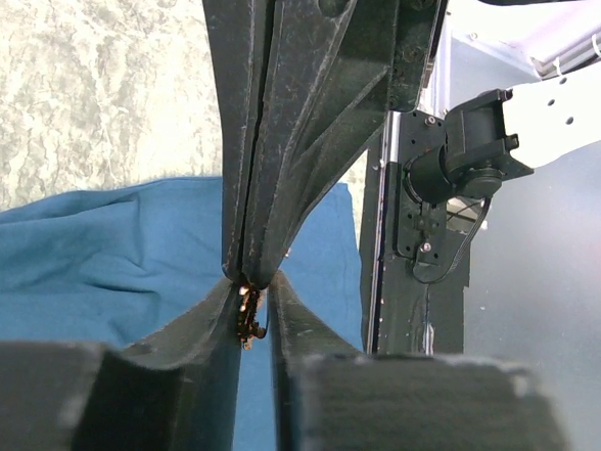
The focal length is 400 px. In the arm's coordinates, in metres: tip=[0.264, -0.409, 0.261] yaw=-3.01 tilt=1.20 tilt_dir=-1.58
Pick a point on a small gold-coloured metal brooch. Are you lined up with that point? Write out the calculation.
Small gold-coloured metal brooch: pixel (247, 317)
Where the gripper would land if lowered straight down: (256, 277)
Gap right in the image: about -0.007 m
Gap up in the image: about -0.016 m
Image right, in the arm's axes = (cos(yaw), sin(yaw)) = (cos(-3.01), sin(-3.01)) = (-0.991, -0.131)
Image up, in the arm's axes = (-sin(yaw), cos(yaw)) = (0.131, -0.991)
Move = gap right * image right + gap up * image up = -0.007 * (-0.991, -0.131) + (-0.016) * (0.131, -0.991) = (0.005, 0.017) m
Target = tip + move = (0.264, -0.409) + (0.005, 0.017) = (0.269, -0.392) m
Distance to move = sqrt(0.005^2 + 0.017^2) = 0.018 m
Lined up (within 0.02 m)? 0.018 < 0.02, so yes
